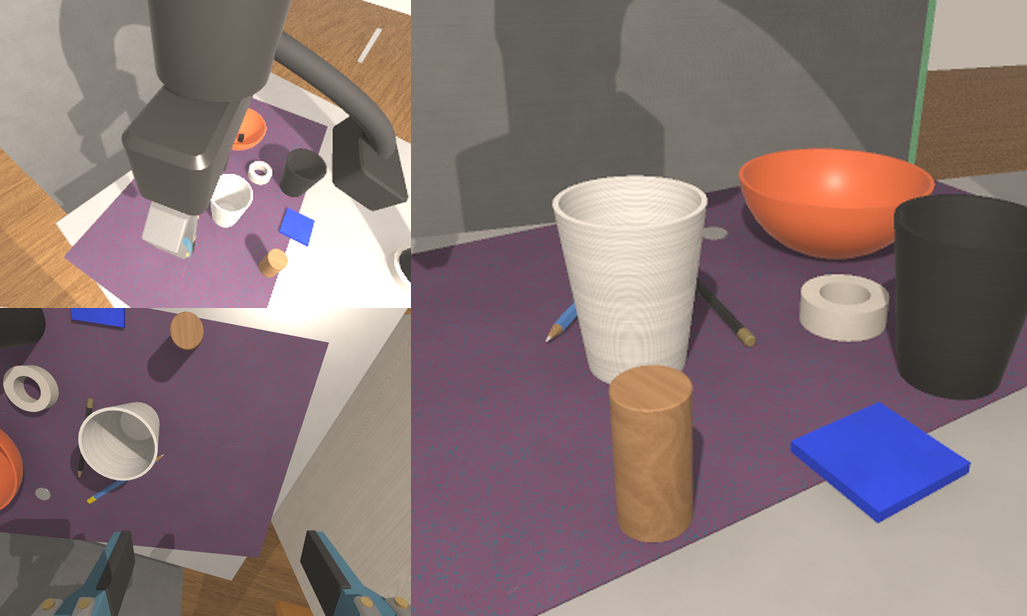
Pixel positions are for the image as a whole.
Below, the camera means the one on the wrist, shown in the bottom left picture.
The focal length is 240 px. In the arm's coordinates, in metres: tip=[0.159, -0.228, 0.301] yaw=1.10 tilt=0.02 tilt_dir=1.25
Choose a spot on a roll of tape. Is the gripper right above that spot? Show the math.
Roll of tape: at (20, 393)
Going straight down, the gripper lands at: (206, 438)
Offset right in the picture ≈ -0.237 m
Offset up in the picture ≈ 0.067 m
Picture right, in the arm's axes = (cos(yaw), sin(yaw)) = (cos(1.10), sin(1.10)) = (0.454, 0.891)
Picture up, in the arm's axes = (-sin(yaw), cos(yaw)) = (-0.891, 0.454)
Move = offset right × picture right + offset up × picture up = -0.237 × (0.454, 0.891) + 0.067 × (-0.891, 0.454) = (-0.167, -0.181) m
New position = tip + move = (0.159, -0.228) + (-0.167, -0.181) = (-0.008, -0.409) m
Distance to move = √((-0.167)² + (-0.181)²) = 0.246 m
Lined up (within 0.02 m)? 0.246 ≥ 0.02, so no
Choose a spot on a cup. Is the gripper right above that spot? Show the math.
Cup: at (121, 440)
Going straight down, the gripper lands at: (206, 438)
Offset right in the picture ≈ -0.115 m
Offset up in the picture ≈ 0.008 m
Picture right, in the arm's axes = (cos(yaw), sin(yaw)) = (cos(1.10), sin(1.10)) = (0.454, 0.891)
Picture up, in the arm's axes = (-sin(yaw), cos(yaw)) = (-0.891, 0.454)
Move = offset right × picture right + offset up × picture up = -0.115 × (0.454, 0.891) + 0.008 × (-0.891, 0.454) = (-0.059, -0.099) m
New position = tip + move = (0.159, -0.228) + (-0.059, -0.099) = (0.100, -0.327) m
Distance to move = √((-0.059)² + (-0.099)²) = 0.115 m
Lined up (within 0.02 m)? 0.115 ≥ 0.02, so no
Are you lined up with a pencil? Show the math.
Pencil: at (111, 487)
Going straight down, the gripper lands at: (206, 438)
Offset right in the picture ≈ -0.144 m
Offset up in the picture ≈ -0.073 m
Picture right, in the arm's axes = (cos(yaw), sin(yaw)) = (cos(1.10), sin(1.10)) = (0.454, 0.891)
Picture up, in the arm's axes = (-sin(yaw), cos(yaw)) = (-0.891, 0.454)
Move = offset right × picture right + offset up × picture up = -0.144 × (0.454, 0.891) + (-0.073) × (-0.891, 0.454) = (0.000, -0.161) m
New position = tip + move = (0.159, -0.228) + (0.000, -0.161) = (0.159, -0.389) m
Distance to move = √(0.000² + (-0.161)²) = 0.161 m
Lined up (within 0.02 m)? 0.161 ≥ 0.02, so no
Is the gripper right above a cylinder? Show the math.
Cylinder: at (186, 331)
Going straight down, the gripper lands at: (206, 438)
Offset right in the picture ≈ -0.022 m
Offset up in the picture ≈ 0.133 m
Picture right, in the arm's axes = (cos(yaw), sin(yaw)) = (cos(1.10), sin(1.10)) = (0.454, 0.891)
Picture up, in the arm's axes = (-sin(yaw), cos(yaw)) = (-0.891, 0.454)
Move = offset right × picture right + offset up × picture up = -0.022 × (0.454, 0.891) + 0.133 × (-0.891, 0.454) = (-0.128, 0.041) m
New position = tip + move = (0.159, -0.228) + (-0.128, 0.041) = (0.031, -0.187) m
Distance to move = √((-0.128)² + 0.041²) = 0.134 m
Lined up (within 0.02 m)? 0.134 ≥ 0.02, so no
